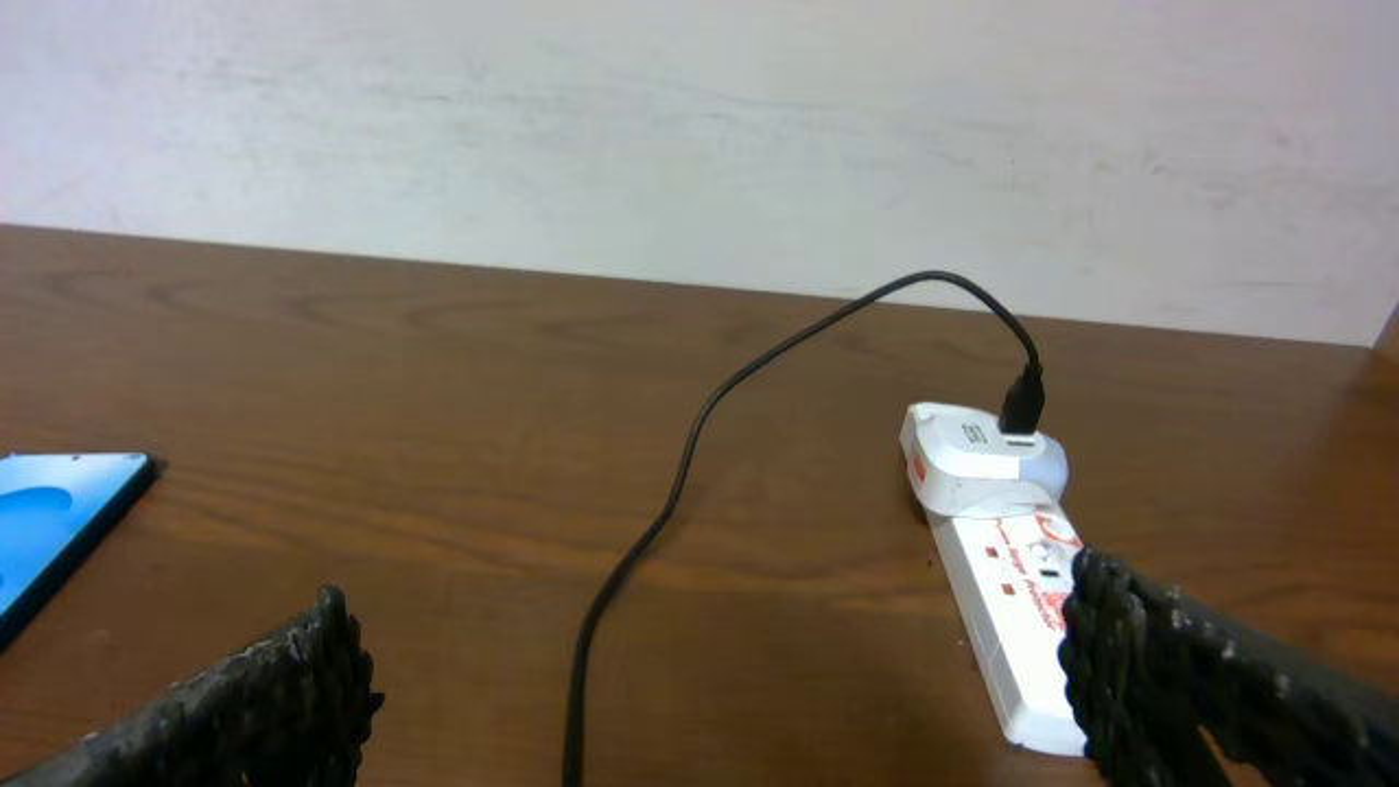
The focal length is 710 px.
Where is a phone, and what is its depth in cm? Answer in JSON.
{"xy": [71, 492], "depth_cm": 33.4}
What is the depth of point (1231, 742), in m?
0.065
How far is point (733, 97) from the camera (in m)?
0.542
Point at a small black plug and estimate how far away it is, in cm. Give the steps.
Position in the image: (1021, 405)
Endpoints: (1014, 434), (1035, 365)
Apparent span = sqrt((1035 - 1014)^2 + (434 - 365)^2) = 72 px
True span: about 3.4 cm
Distance = focal length * true span / apparent span = 710 * 3.4 / 72 = 33.5 cm
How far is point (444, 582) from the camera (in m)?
0.315
